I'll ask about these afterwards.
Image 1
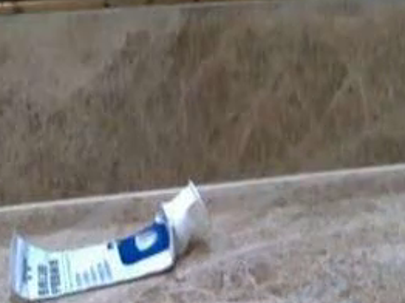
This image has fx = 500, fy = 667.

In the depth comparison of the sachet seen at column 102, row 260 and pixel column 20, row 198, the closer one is the sachet seen at column 102, row 260.
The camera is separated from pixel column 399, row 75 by 48.5 cm.
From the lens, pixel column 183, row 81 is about 44.7 cm away.
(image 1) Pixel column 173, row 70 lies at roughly 44.5 cm from the camera.
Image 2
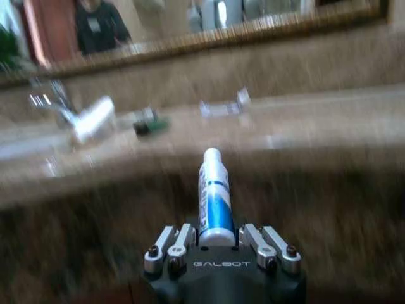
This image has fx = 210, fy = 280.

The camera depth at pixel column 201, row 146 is 33.8 cm.
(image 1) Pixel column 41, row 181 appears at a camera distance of 43.8 cm.
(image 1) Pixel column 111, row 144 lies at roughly 44.6 cm from the camera.
